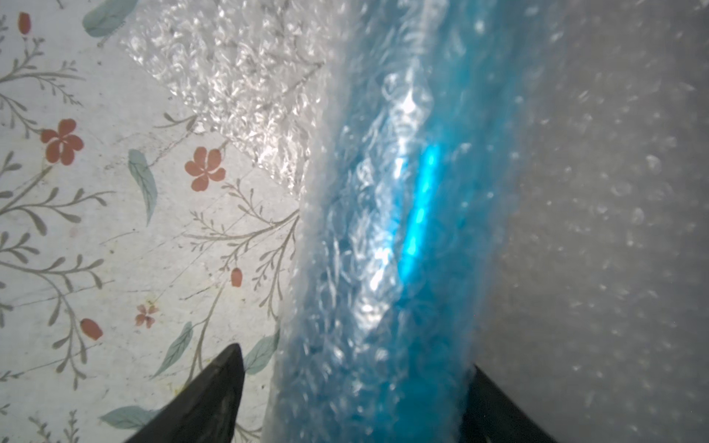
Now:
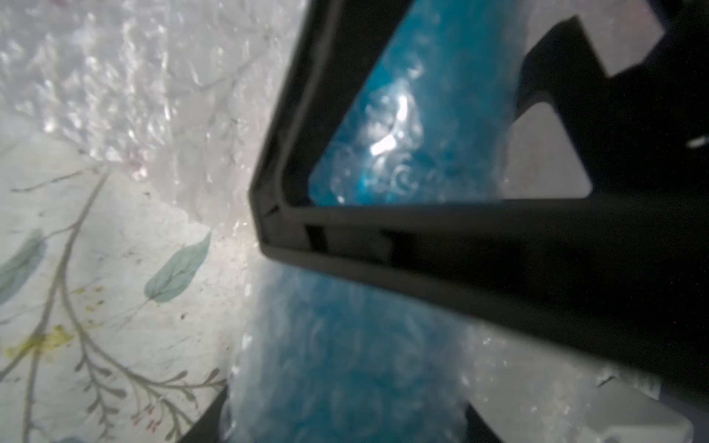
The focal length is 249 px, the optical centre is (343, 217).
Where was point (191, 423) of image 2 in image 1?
out of view
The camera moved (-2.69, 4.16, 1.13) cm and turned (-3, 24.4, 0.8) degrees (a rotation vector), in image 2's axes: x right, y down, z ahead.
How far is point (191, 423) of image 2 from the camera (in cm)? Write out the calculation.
In image 1: out of view, so can't triangulate
Estimated depth ≈ 10.4 cm
